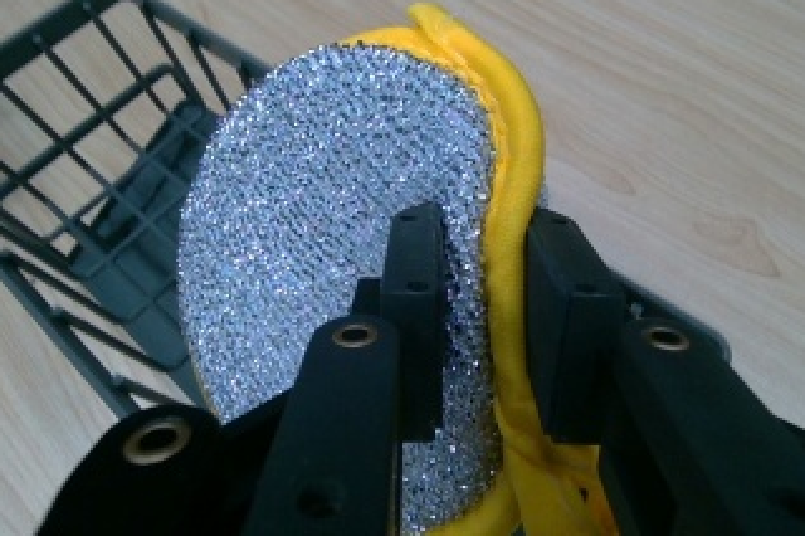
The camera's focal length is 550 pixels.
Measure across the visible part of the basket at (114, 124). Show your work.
Physical span ≈ 9.1 cm
Edges: (10, 291), (264, 66)
Span in the image = √((264 − 10)² + (291 − 66)²) = 339 px
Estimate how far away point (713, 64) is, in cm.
28.4
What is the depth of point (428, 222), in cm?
9.6
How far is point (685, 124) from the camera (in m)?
0.267
